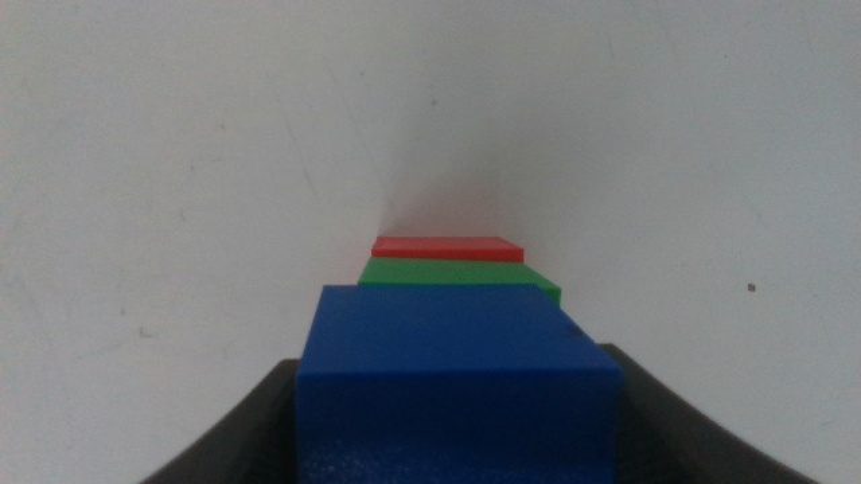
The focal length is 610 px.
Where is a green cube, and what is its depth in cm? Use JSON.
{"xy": [386, 270], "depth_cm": 20.1}
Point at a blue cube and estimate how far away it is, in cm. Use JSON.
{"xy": [459, 383], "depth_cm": 10.5}
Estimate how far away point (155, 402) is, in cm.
25.2
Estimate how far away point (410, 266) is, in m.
0.208
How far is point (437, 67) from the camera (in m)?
0.239
